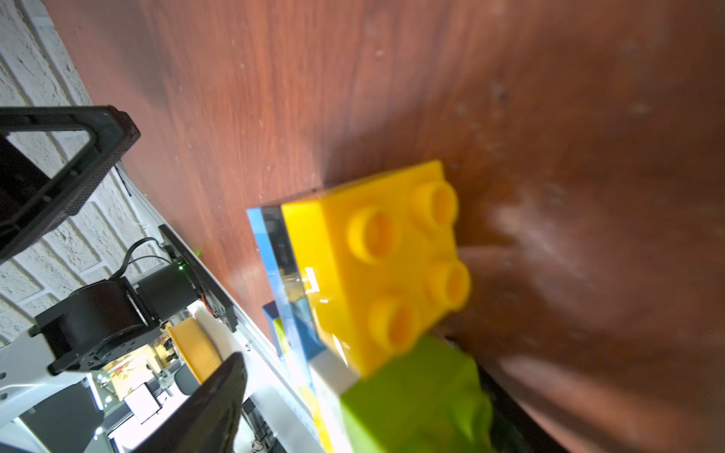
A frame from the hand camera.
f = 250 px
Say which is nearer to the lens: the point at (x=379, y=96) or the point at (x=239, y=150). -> the point at (x=379, y=96)
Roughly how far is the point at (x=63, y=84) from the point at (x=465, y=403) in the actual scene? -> about 63.4 cm
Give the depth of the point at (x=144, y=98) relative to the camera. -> about 19.6 cm
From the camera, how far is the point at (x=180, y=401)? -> about 156.5 cm
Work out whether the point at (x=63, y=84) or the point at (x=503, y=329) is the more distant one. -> the point at (x=63, y=84)
